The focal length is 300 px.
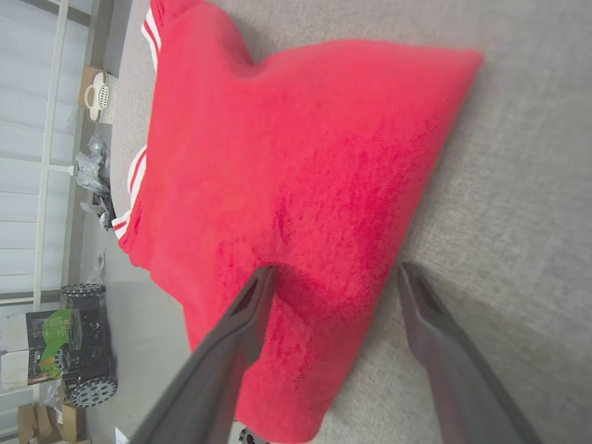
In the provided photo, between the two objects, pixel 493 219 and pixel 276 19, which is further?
pixel 276 19

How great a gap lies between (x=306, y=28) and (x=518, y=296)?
148 mm

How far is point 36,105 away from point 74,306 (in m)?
1.033

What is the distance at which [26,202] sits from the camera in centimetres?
176.2

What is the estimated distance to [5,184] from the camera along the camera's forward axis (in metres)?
1.687

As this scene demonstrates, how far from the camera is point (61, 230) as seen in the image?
1889 millimetres

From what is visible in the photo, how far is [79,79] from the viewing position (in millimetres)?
1660

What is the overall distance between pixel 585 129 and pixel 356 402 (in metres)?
0.114

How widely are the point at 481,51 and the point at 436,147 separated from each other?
33mm

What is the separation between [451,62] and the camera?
0.270 feet

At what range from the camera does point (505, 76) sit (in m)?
0.080

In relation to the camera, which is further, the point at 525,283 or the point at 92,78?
the point at 92,78

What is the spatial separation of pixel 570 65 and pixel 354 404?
12.9cm

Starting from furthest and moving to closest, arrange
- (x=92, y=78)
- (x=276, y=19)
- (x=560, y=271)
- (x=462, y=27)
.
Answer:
(x=92, y=78)
(x=276, y=19)
(x=462, y=27)
(x=560, y=271)

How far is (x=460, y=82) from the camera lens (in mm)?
81

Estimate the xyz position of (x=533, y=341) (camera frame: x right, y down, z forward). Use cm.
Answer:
(6.1, 3.1, 7.1)

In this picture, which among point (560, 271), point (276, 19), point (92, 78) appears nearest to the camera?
point (560, 271)

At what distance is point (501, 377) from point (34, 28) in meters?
2.200

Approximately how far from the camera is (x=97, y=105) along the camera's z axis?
1.245 metres

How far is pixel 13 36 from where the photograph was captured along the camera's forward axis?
150.3 centimetres

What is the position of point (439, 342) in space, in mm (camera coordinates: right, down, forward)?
(34, 29, 68)

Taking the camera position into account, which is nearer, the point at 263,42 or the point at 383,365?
the point at 383,365

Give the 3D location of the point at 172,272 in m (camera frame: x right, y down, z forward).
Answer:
(-0.069, 0.029, 0.181)
